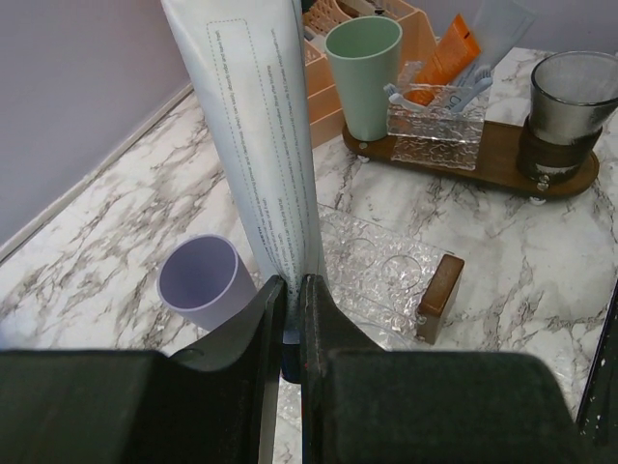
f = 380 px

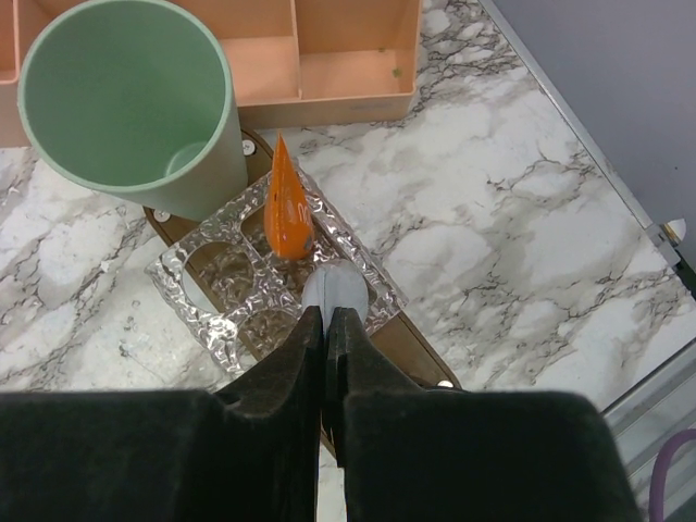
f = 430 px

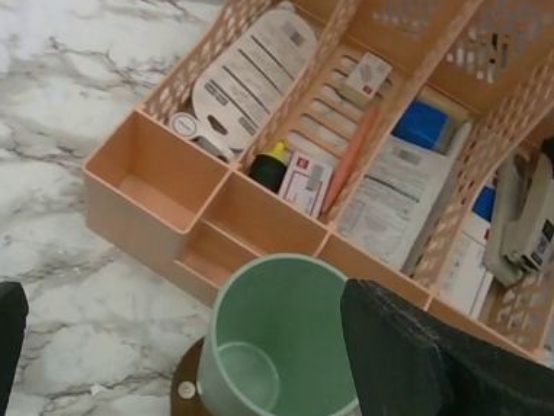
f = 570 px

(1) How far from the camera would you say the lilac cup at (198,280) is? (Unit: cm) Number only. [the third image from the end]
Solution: 38.3
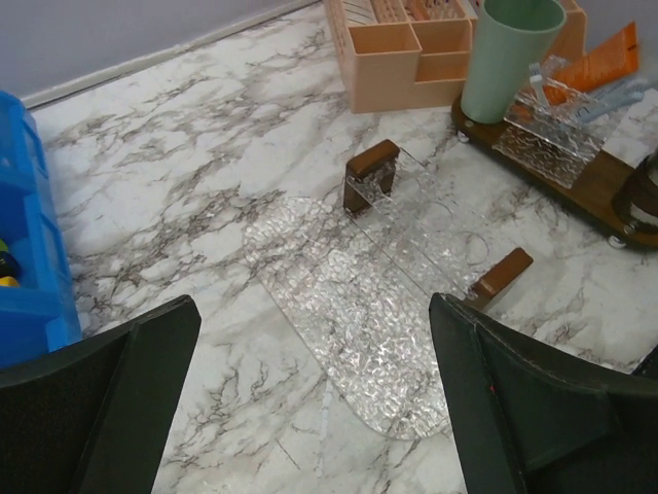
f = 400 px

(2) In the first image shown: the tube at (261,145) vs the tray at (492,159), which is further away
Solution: tray
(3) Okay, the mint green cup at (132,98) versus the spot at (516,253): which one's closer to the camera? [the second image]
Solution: mint green cup at (132,98)
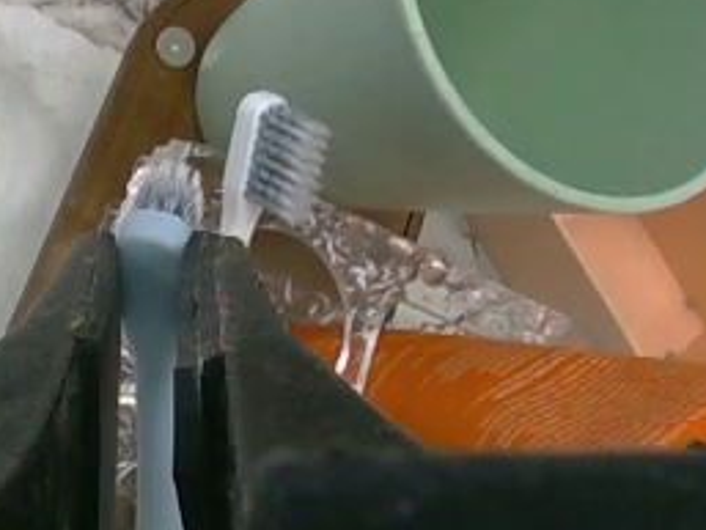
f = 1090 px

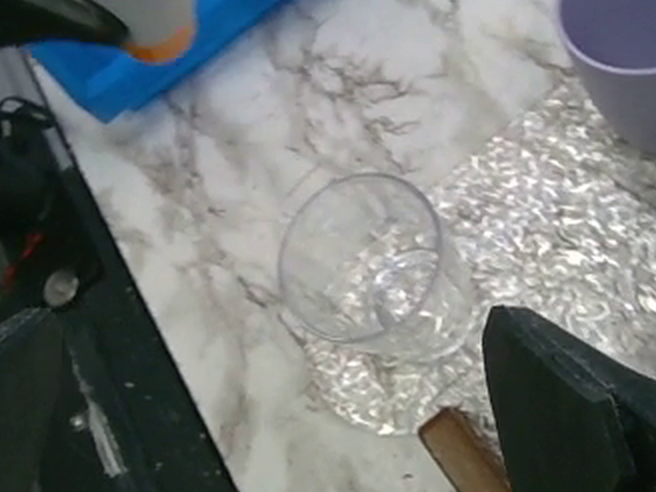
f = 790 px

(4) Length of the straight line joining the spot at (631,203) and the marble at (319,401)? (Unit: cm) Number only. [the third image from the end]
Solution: 37.9
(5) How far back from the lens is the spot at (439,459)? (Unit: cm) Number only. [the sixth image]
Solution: 33.9
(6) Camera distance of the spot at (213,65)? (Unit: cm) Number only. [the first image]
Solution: 11.4
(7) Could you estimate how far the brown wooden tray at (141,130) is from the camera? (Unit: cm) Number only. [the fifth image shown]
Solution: 28.5
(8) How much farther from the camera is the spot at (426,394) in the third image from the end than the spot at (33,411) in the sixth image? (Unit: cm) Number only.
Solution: 23.1
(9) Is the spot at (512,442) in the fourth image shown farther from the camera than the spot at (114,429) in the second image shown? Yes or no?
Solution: yes
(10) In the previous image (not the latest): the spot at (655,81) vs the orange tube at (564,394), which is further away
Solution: spot at (655,81)
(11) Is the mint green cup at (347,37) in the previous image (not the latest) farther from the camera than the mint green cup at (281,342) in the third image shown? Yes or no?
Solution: no
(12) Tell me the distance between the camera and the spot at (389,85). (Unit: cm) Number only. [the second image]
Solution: 34.8
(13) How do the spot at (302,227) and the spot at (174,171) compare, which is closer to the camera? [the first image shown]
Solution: spot at (302,227)
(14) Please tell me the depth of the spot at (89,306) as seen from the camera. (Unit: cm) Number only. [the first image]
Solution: 47.6
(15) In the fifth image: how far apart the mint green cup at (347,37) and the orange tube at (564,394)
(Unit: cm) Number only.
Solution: 7.3
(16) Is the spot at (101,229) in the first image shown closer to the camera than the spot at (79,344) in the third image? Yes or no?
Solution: no
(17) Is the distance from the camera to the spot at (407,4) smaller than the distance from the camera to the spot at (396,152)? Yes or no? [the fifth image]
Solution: yes
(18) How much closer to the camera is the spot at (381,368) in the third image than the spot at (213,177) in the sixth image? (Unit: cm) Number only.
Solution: 42.8
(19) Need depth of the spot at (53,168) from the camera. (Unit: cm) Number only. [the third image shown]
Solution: 45.5
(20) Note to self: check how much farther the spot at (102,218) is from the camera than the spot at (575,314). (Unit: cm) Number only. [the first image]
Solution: 21.0
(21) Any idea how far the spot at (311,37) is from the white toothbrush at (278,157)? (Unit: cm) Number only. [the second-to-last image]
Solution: 3.1
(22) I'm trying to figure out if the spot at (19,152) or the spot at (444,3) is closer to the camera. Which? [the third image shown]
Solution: spot at (19,152)
